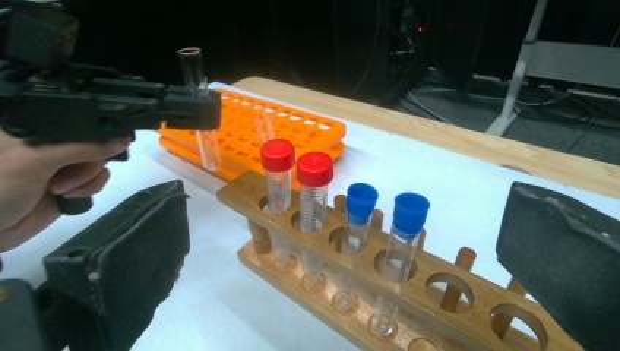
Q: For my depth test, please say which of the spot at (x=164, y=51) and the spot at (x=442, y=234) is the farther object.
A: the spot at (x=164, y=51)
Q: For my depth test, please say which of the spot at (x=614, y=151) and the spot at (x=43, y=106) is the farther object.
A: the spot at (x=614, y=151)
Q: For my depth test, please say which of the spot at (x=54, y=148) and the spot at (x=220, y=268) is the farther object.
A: the spot at (x=220, y=268)
